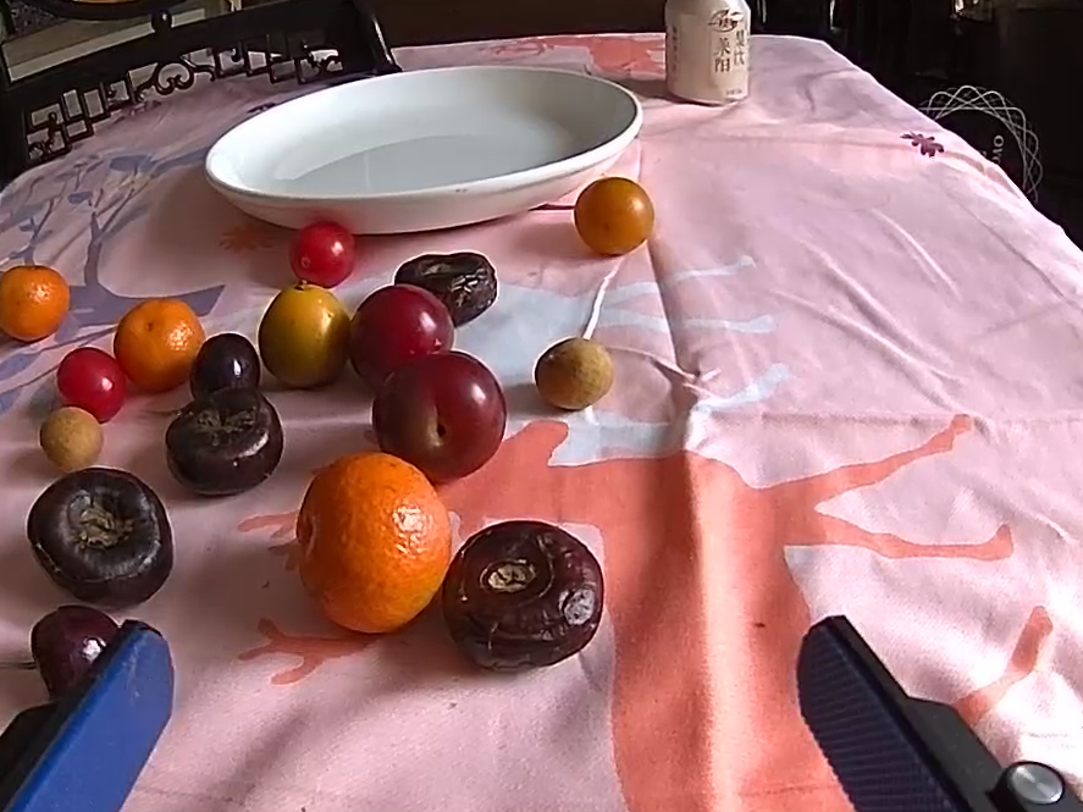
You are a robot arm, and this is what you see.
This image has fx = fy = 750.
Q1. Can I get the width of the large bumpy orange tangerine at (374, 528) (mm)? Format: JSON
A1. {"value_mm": 38}

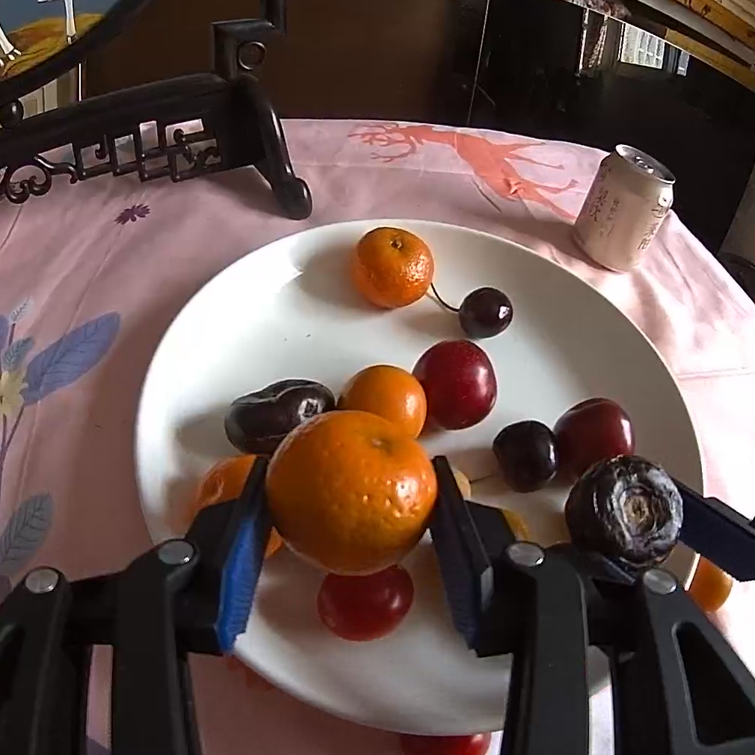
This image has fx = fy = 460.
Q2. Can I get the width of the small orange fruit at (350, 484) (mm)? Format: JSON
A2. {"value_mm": 38}

